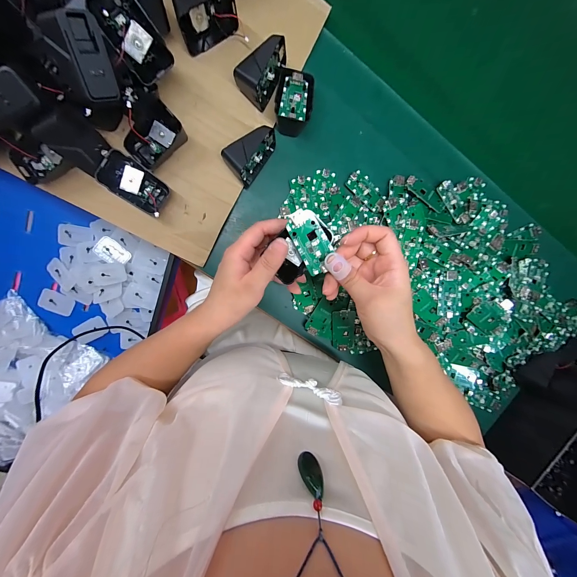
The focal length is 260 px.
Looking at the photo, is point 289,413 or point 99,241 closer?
point 289,413

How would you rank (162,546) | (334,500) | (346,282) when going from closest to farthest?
1. (162,546)
2. (334,500)
3. (346,282)

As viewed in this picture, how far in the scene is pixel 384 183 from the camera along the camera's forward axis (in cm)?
36.0

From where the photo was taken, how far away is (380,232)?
0.243 meters

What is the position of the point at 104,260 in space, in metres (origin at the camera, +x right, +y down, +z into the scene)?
(-0.397, -0.061, 0.556)

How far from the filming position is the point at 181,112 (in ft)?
1.041

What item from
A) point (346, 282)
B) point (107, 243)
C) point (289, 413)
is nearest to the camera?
point (289, 413)

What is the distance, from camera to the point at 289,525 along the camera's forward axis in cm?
15.5

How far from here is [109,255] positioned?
0.557 meters

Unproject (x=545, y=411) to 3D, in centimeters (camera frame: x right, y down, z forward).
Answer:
(40.4, 19.3, 40.4)

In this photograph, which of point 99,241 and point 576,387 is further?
point 99,241

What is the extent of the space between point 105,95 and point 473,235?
0.469 meters

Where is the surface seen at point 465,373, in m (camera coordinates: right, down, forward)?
(0.283, 0.135, 0.411)

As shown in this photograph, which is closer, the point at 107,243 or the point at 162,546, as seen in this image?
the point at 162,546

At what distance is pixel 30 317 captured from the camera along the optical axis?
56.4cm

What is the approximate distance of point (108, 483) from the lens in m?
0.174

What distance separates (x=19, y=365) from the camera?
1.877 feet

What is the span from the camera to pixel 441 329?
14.98 inches

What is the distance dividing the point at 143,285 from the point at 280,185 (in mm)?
406

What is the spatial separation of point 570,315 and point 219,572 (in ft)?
1.908

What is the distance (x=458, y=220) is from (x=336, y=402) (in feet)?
1.007

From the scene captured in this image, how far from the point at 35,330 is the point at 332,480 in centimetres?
69.4

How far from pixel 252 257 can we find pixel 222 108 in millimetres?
214
